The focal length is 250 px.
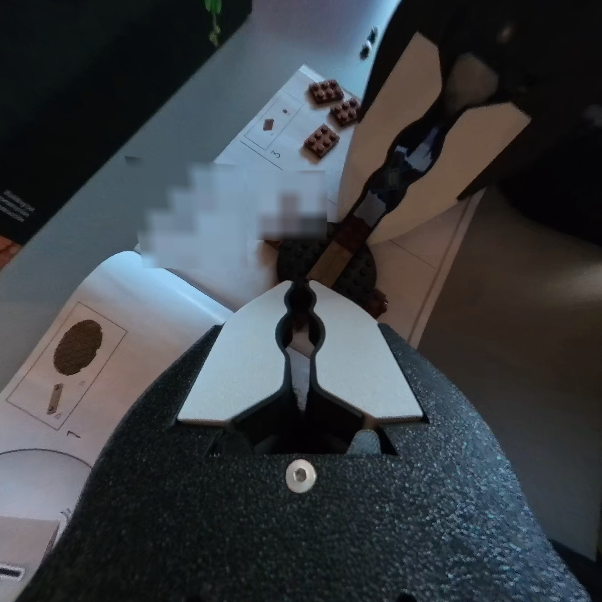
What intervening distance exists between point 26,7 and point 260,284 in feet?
0.45

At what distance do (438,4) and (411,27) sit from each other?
1.1 centimetres

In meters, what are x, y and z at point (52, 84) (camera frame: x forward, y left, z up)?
(0.109, 0.107, 0.093)

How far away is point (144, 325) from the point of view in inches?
5.02

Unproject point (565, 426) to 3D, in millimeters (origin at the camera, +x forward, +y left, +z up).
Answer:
(172, -180, -86)

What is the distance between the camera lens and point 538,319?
0.19 m

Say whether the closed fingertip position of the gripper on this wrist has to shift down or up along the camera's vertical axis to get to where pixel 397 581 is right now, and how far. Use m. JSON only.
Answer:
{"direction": "down", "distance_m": 0.051}

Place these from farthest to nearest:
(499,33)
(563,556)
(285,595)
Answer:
(563,556)
(499,33)
(285,595)

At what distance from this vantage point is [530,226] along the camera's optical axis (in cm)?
20.9

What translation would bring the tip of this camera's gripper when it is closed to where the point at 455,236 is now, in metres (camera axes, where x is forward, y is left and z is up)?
(0.047, -0.117, 0.040)

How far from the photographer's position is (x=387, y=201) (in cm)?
18.6

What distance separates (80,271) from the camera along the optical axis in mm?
136

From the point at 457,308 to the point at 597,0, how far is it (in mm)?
143

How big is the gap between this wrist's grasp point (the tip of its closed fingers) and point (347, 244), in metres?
0.04

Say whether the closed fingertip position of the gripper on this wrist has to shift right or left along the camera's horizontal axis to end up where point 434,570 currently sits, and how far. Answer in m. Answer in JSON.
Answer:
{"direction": "right", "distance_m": 0.020}

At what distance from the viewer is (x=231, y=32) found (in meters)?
0.19

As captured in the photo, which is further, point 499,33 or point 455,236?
point 455,236

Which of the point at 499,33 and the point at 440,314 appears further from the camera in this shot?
the point at 440,314

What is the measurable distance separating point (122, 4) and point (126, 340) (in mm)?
157

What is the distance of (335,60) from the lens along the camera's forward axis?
0.684ft

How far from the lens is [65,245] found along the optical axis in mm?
138

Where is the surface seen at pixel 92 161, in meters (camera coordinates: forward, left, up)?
(0.144, 0.119, 0.079)

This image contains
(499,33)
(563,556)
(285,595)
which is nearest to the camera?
(285,595)

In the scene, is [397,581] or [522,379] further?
[522,379]

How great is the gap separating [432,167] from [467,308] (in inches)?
3.99

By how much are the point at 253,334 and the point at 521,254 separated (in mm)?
226

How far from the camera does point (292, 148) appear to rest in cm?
18.1
